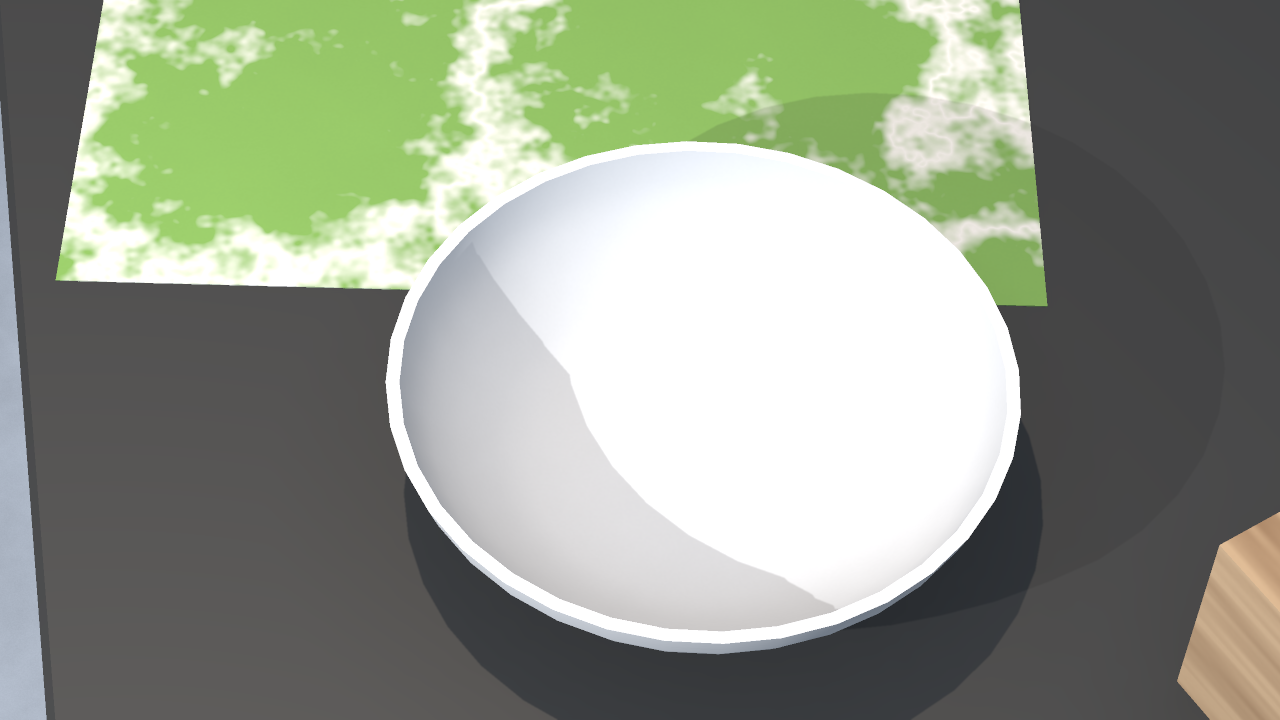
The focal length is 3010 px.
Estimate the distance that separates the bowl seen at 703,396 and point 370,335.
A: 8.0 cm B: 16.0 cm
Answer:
A
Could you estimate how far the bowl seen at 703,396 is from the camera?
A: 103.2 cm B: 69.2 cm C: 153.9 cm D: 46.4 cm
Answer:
B
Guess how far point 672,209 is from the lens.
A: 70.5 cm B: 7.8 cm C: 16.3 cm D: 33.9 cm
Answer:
A
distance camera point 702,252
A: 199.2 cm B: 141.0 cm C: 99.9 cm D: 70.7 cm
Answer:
D
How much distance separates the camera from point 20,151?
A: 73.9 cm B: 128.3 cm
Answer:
A
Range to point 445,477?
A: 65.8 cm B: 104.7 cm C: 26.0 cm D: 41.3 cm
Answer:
A
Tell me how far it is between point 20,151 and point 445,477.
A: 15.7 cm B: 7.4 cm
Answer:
A
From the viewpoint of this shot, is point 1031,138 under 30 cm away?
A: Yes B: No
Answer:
B
